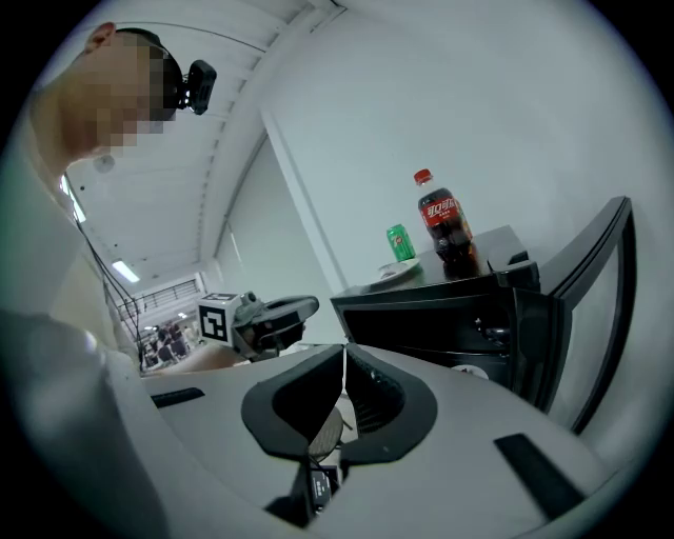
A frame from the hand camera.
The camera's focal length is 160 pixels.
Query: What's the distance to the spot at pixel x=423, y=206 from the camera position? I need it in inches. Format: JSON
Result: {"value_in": 9.2}
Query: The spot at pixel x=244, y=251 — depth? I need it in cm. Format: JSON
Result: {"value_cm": 189.9}
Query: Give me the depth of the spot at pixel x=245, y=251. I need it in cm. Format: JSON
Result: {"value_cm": 187.6}
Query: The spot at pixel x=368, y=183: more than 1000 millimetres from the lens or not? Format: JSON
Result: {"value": false}
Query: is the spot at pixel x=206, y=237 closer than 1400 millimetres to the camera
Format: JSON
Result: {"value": false}
